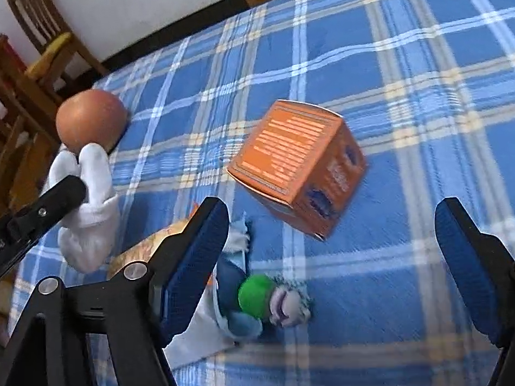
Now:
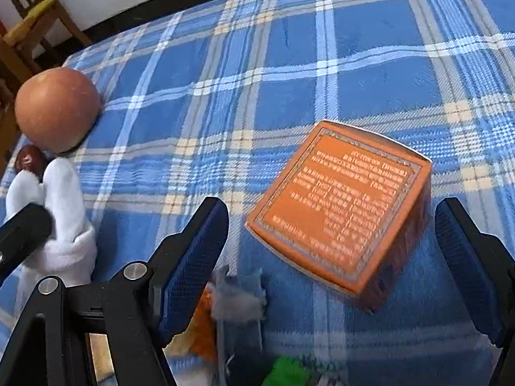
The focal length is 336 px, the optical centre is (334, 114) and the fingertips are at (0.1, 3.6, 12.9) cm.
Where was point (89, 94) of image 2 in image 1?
[118, 109]
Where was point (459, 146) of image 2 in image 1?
[394, 115]
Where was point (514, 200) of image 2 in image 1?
[435, 152]
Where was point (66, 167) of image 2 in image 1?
[98, 149]
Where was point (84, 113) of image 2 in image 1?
[115, 124]
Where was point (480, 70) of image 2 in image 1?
[415, 55]
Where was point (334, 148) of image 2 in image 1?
[281, 116]
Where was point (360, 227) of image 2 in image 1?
[293, 161]
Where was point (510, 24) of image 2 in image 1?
[448, 15]
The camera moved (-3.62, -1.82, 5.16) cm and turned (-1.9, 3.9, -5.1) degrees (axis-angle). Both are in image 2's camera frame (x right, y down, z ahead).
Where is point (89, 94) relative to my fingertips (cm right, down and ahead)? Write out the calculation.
Match in image 1: (118, 109)
Lens distortion: too large to triangulate
Depth by eye: about 21.3 cm
Right of the camera: about -19.4 cm
Down from the camera: about -1.5 cm
From the fingertips = (right, down, depth) - fingertips = (-19.4, -1.5, 21.3) - (0.1, 3.6, 12.9) = (-19.5, -5.1, 8.4) cm
Between the fingers? no
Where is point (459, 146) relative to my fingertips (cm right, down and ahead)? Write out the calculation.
Match in image 1: (394, 115)
Lens distortion: too large to triangulate
Depth by eye: about 14.8 cm
Right of the camera: about 5.8 cm
Down from the camera: about 1.5 cm
From the fingertips = (right, down, depth) - fingertips = (5.8, 1.5, 14.8) - (0.1, 3.6, 12.9) = (5.7, -2.1, 1.9) cm
Between the fingers? no
